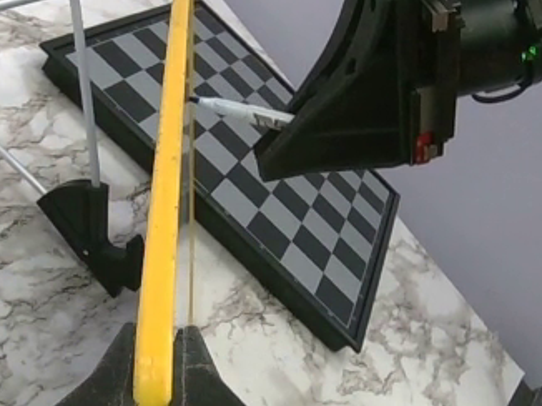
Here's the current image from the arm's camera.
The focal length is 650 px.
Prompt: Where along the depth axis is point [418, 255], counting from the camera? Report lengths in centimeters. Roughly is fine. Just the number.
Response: 74

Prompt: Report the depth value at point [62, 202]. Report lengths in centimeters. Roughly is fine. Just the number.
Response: 35

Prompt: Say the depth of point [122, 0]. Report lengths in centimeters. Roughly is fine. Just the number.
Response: 64

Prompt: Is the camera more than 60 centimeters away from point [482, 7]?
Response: no

